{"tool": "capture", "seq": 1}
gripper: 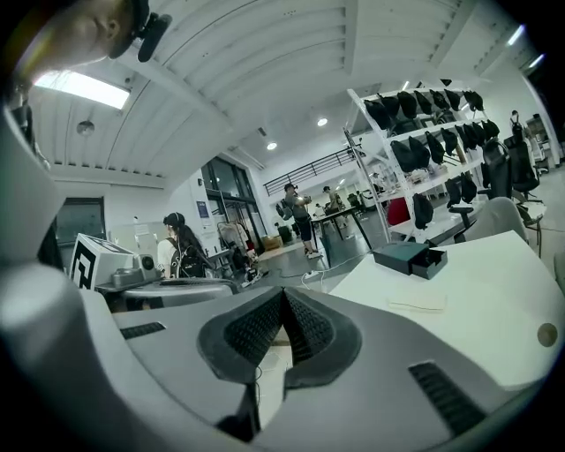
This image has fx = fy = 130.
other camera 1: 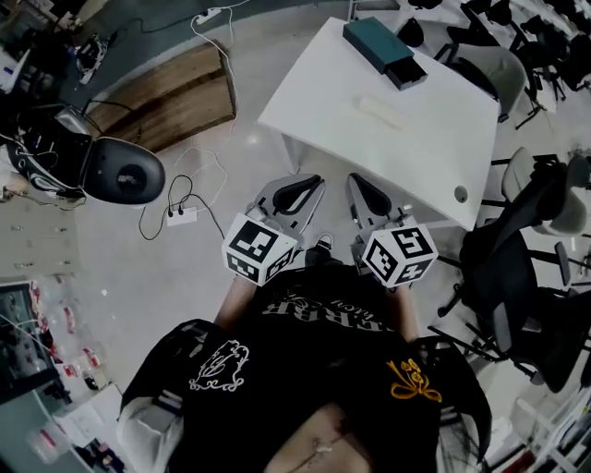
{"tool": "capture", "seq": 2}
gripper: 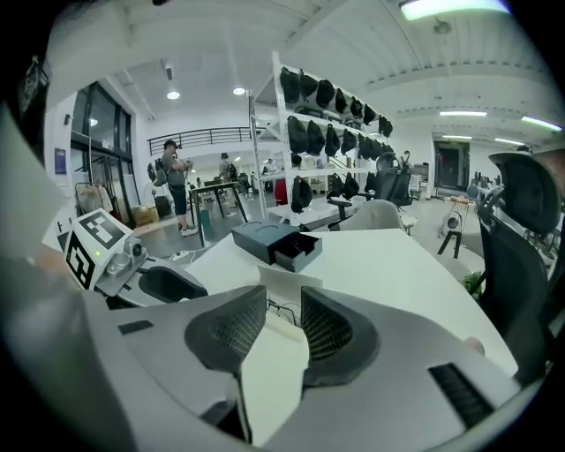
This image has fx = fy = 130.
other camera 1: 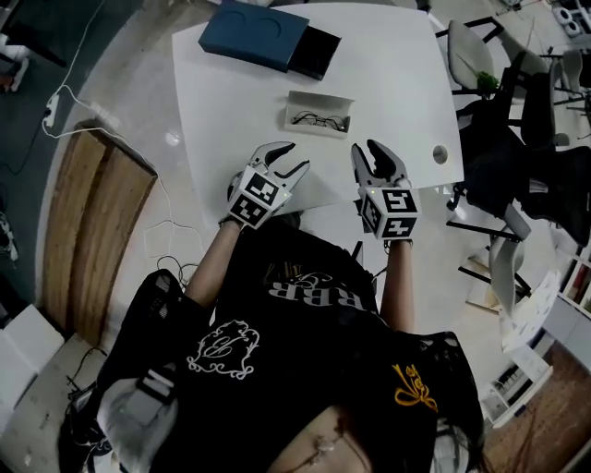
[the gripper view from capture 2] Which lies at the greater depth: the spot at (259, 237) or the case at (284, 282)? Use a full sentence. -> Ranking the spot at (259, 237) and the case at (284, 282) by depth, the farther comes out as the spot at (259, 237).
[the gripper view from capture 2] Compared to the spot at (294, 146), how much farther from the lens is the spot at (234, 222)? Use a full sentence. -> Relative to the spot at (294, 146), the spot at (234, 222) is further back by 1.56 m.
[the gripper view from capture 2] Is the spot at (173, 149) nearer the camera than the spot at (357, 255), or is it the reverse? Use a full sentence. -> Between the spot at (173, 149) and the spot at (357, 255), the one closer to the camera is the spot at (357, 255).
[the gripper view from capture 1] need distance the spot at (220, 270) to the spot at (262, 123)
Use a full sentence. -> The distance of the spot at (220, 270) from the spot at (262, 123) is about 3.09 m.
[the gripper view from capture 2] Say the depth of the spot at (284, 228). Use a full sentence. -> The range from the camera to the spot at (284, 228) is 0.47 m.
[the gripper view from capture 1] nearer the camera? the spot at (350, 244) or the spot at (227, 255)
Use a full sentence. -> Between the spot at (227, 255) and the spot at (350, 244), the nearer to the camera turns out to be the spot at (350, 244).
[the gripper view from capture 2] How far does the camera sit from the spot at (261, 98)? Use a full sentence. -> The spot at (261, 98) has a depth from the camera of 1.08 m.
